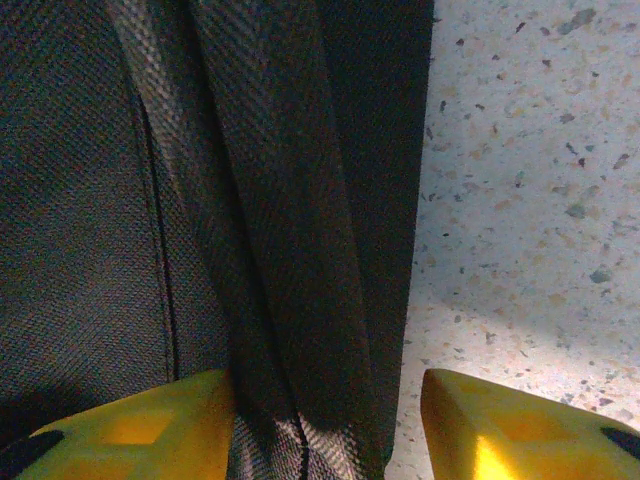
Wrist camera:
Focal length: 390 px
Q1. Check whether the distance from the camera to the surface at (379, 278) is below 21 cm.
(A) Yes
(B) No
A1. A

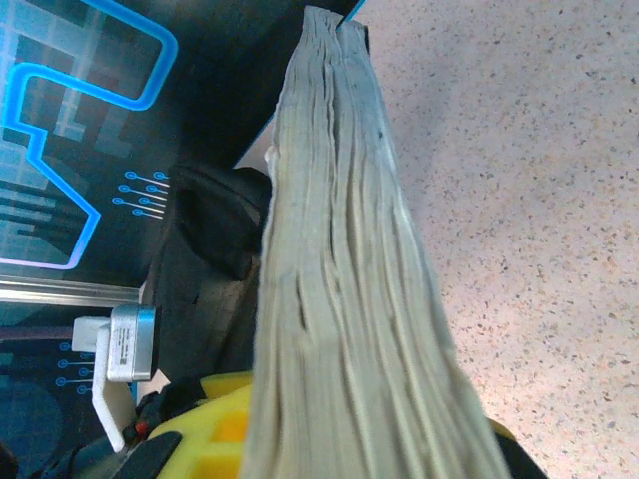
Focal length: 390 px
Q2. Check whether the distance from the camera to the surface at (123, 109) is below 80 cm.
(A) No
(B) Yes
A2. B

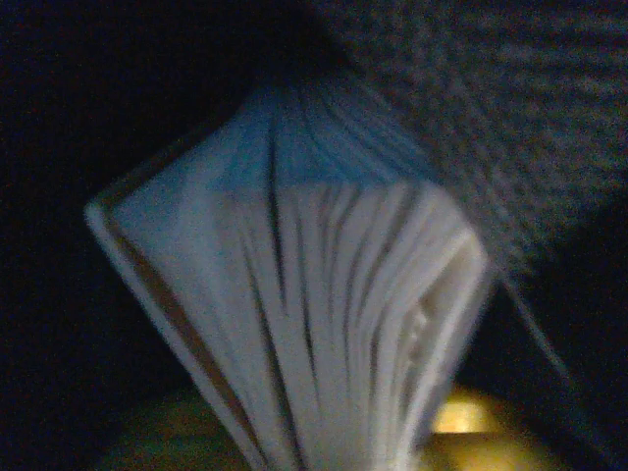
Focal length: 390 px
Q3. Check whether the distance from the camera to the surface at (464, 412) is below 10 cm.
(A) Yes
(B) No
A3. A

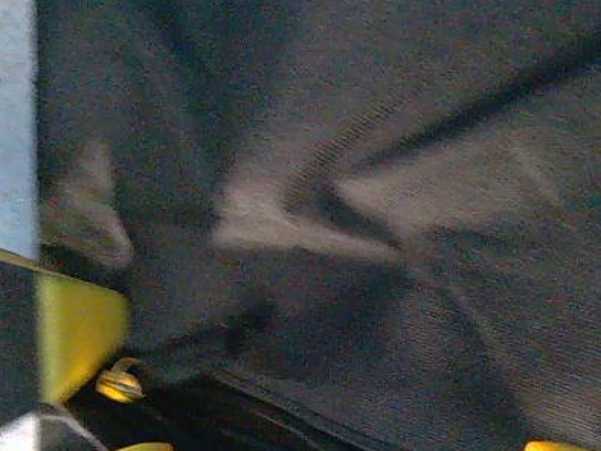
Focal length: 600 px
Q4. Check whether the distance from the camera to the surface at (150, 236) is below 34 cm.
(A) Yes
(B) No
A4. A

